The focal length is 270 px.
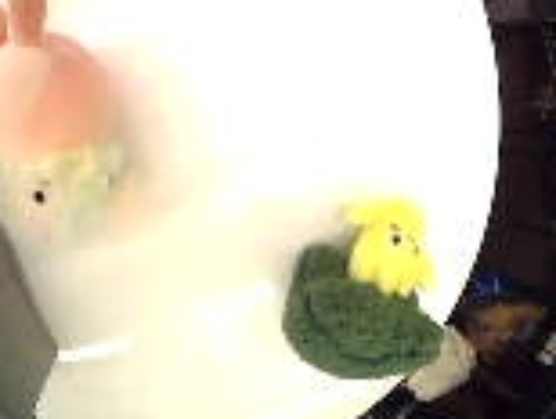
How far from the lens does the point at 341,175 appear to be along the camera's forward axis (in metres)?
0.237

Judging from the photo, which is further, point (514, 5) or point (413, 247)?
point (514, 5)

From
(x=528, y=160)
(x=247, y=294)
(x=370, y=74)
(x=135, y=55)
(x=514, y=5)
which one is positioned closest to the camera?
(x=135, y=55)

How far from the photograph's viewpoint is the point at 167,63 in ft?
0.614

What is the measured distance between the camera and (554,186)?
1373 mm

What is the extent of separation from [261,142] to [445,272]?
0.856 ft

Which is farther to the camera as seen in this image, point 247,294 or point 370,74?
point 247,294

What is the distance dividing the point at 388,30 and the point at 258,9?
0.126 metres

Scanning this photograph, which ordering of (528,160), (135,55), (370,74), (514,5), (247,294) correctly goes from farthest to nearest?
(528,160), (514,5), (247,294), (370,74), (135,55)

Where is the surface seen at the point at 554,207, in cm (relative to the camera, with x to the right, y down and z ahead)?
(196.6, 21.1, 141.2)

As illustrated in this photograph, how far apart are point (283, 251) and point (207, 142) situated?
0.367 ft

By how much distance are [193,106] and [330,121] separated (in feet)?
0.373

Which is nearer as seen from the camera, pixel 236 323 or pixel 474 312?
pixel 236 323

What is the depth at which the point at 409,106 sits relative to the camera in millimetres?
227

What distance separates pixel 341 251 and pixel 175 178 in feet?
0.483

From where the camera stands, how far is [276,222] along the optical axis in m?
0.241

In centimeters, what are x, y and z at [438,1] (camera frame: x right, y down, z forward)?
(16.9, -21.2, 19.4)

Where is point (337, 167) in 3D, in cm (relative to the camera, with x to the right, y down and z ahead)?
(5.1, -3.5, 23.4)

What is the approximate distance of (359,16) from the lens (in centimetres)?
19.1

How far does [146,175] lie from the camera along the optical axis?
0.704 ft

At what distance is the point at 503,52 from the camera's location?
1014 millimetres

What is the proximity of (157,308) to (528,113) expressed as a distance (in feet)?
6.564

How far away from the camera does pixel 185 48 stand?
7.29 inches
